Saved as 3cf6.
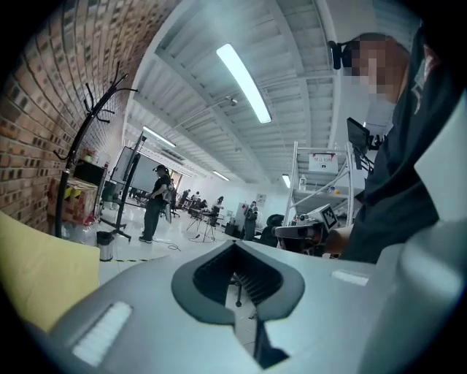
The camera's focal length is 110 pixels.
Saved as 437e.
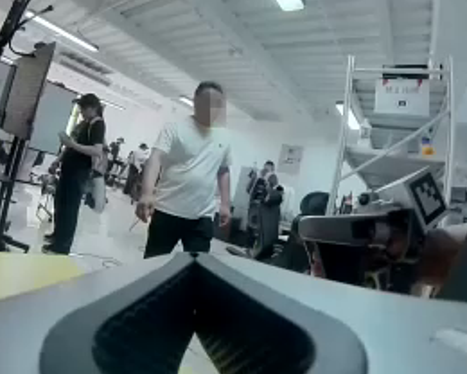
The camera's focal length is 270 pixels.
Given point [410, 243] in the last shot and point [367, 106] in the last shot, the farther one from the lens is point [367, 106] in the last shot.
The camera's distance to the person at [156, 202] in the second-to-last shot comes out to 1.9 metres.
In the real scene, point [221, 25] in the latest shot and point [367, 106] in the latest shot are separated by 3.1 metres, point to point.
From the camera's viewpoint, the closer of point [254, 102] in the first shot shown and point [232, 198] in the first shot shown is point [254, 102] in the first shot shown.
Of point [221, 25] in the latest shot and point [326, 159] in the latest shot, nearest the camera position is point [221, 25] in the latest shot.
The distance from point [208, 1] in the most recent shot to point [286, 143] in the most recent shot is 3.5 metres.
